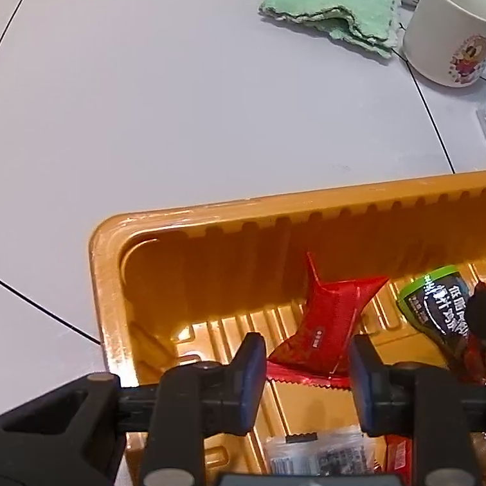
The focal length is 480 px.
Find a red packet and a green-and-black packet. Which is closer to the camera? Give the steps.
Red packet: pixel (330, 323), depth ≈ 21.9 cm
Green-and-black packet: pixel (436, 303), depth ≈ 26.5 cm
Compare the depths: 21.9 < 26.5
Answer: red packet
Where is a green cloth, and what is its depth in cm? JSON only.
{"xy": [336, 4], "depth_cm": 38.7}
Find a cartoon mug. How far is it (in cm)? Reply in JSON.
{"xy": [458, 33], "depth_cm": 35.8}
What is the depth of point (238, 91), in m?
0.34
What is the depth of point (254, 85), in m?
0.35
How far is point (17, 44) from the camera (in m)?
0.32
